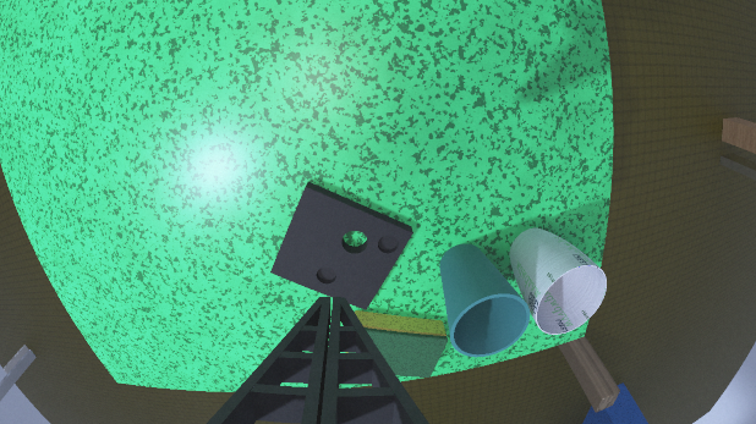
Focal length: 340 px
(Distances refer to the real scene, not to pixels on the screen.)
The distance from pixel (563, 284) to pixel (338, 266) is 225 mm.
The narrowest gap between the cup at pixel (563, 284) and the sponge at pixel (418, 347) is 91 mm.
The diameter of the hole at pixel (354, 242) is 23 mm.
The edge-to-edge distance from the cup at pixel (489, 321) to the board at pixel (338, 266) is 43 mm.
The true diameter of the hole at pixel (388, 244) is 19 mm.
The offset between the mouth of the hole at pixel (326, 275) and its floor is 7 mm.
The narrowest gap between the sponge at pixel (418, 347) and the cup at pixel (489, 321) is 47 mm.
